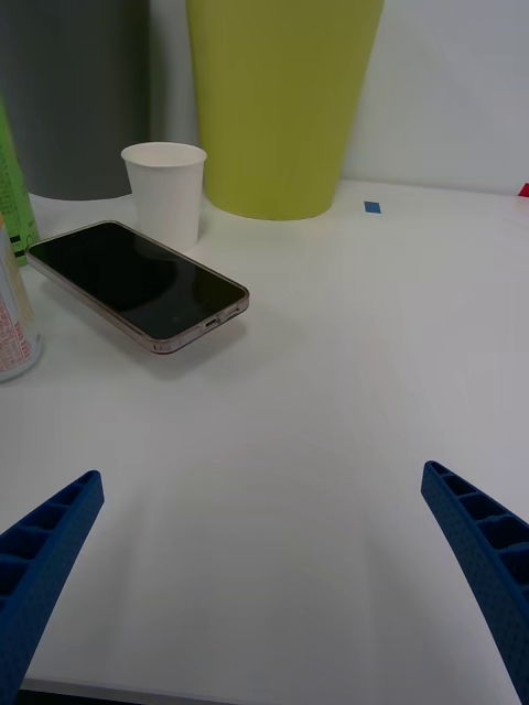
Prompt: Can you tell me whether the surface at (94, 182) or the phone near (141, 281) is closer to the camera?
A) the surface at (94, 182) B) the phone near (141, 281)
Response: B

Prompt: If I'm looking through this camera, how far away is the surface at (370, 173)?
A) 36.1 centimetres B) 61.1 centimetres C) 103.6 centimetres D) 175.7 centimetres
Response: B

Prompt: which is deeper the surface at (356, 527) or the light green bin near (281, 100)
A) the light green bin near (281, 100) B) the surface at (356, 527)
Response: A

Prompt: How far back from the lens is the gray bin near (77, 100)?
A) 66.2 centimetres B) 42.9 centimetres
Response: B

